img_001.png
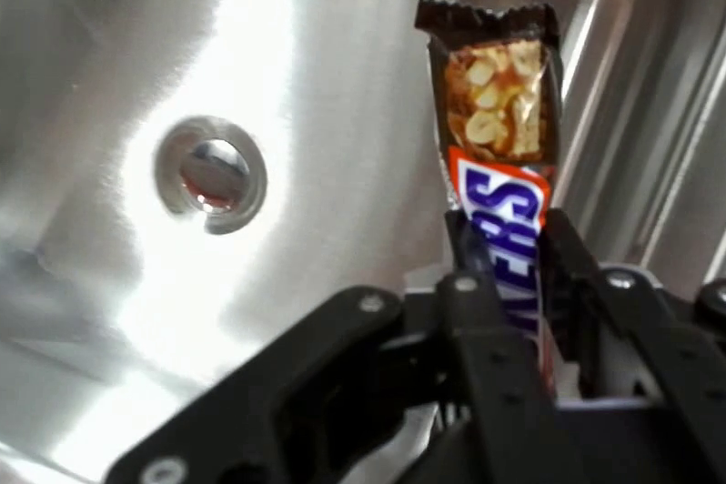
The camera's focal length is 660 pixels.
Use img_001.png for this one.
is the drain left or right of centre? Left
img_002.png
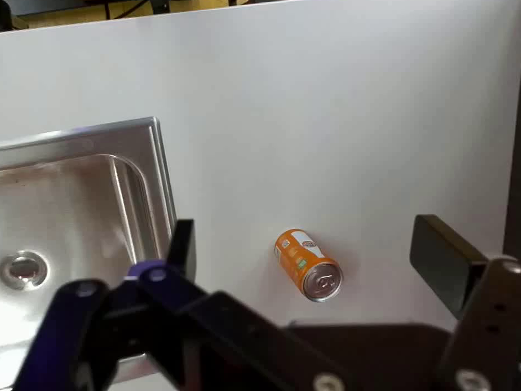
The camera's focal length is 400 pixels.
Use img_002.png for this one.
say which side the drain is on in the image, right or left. Left
